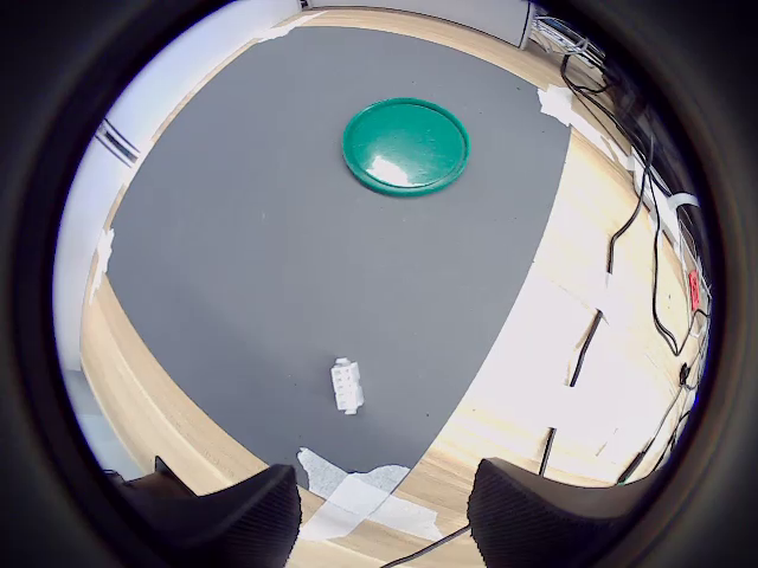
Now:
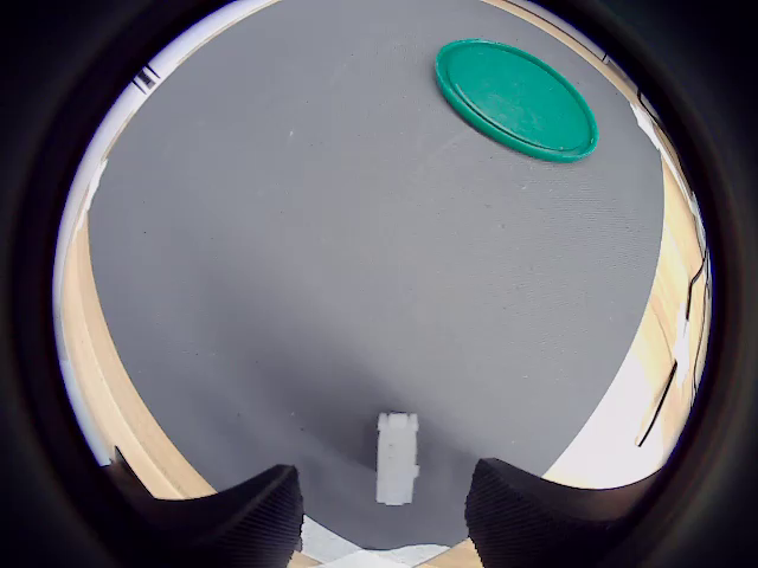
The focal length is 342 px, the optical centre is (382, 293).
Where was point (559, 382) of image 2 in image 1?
[449, 331]
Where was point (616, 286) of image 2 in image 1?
[488, 262]
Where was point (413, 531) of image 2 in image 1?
[382, 451]
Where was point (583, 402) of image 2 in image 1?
[476, 344]
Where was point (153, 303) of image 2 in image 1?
[197, 330]
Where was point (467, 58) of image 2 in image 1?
[365, 128]
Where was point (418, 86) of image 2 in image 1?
[334, 165]
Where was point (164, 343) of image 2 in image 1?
[208, 353]
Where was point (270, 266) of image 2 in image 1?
[269, 294]
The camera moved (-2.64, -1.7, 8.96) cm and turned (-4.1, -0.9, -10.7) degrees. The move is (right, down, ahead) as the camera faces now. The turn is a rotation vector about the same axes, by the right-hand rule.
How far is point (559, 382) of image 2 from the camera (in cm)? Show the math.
Match in image 1: (449, 331)
Lens distortion: too large to triangulate
Depth by eye ~ 9.8 cm
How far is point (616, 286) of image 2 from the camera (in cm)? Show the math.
Match in image 1: (488, 262)
Lens distortion: too large to triangulate
Depth by eye ~ 10.0 cm
